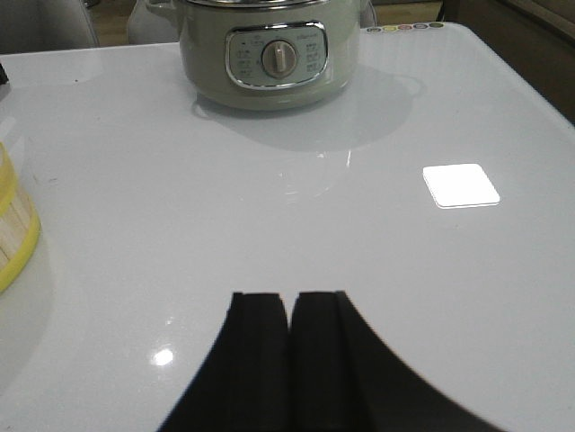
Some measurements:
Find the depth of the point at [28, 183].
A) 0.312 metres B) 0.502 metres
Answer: B
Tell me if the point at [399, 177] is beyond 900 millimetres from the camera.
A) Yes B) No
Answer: B
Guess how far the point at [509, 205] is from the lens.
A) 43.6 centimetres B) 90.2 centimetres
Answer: A
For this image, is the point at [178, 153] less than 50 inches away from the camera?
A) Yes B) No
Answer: A
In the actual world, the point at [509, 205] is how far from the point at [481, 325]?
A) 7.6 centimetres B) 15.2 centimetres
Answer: B
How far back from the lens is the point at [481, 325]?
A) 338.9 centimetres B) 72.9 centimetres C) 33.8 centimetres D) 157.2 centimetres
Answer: C
